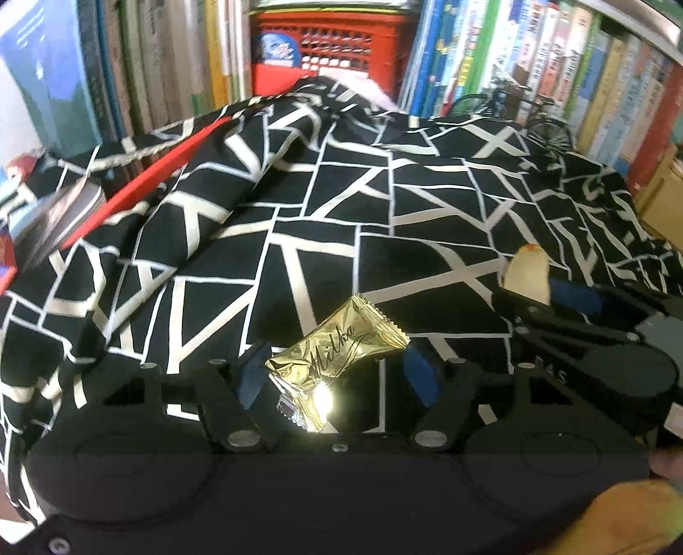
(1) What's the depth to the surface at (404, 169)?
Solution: Approx. 29.6 cm
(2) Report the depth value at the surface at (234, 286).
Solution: Approx. 21.0 cm
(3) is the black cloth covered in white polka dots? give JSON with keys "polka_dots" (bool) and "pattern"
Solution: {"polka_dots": false, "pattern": "white criss-crossing lines"}
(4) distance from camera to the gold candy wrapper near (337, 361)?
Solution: Approx. 14.3 cm
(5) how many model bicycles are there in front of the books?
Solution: There is one model bicycle.
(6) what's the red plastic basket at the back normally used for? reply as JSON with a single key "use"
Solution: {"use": "holding and storing loose items"}
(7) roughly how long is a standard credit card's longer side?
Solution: about 8.5 cm
